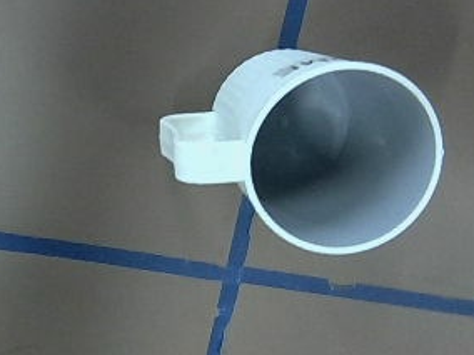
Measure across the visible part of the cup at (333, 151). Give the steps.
Real span ≈ 11.2 cm
Endpoints: (220, 87), (426, 204)
Apparent span = √((426 - 220)² + (204 - 87)²) = 237 px
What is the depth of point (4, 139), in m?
0.40
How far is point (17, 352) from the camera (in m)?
0.43
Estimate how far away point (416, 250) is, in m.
0.44
